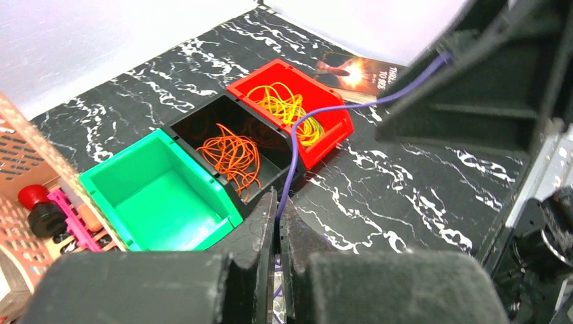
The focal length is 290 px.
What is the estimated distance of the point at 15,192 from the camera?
39.8cm

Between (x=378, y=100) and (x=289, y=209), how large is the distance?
144 mm

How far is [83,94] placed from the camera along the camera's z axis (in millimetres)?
567

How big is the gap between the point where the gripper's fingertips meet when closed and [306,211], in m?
0.29

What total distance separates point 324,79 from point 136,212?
1.362 ft

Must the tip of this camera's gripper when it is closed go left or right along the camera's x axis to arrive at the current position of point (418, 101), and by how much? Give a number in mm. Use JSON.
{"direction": "right", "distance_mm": 79}

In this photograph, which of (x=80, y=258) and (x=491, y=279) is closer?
(x=80, y=258)

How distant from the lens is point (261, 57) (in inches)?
25.57

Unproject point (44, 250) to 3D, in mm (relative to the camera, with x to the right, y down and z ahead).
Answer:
(-304, 110, 370)

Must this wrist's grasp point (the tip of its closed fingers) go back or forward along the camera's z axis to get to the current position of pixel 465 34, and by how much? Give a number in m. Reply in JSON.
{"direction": "forward", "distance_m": 0.040}

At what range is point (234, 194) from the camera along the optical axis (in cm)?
37.0

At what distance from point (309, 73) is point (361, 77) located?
0.11 meters

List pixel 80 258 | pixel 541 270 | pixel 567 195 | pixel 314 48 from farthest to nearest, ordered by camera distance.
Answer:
pixel 314 48, pixel 541 270, pixel 567 195, pixel 80 258

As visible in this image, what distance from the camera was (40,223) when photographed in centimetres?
37.0

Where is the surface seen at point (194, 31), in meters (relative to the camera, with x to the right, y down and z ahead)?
(-0.208, -0.320, 0.696)

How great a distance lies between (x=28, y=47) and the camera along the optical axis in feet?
1.60

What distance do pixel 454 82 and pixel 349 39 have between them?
2.019ft

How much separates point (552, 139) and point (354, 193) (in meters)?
0.40

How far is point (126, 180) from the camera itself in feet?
1.34

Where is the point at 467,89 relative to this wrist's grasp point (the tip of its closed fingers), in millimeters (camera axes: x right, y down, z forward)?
(100, -57, 2)

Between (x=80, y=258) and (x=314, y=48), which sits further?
(x=314, y=48)

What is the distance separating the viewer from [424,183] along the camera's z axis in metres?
0.47

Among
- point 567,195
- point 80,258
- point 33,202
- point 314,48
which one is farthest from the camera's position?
point 314,48

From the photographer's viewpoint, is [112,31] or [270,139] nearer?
[270,139]

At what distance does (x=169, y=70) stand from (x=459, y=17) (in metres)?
0.56

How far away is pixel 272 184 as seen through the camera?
407mm

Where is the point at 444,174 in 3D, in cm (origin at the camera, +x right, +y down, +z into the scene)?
(26.9, 1.6, 47.6)
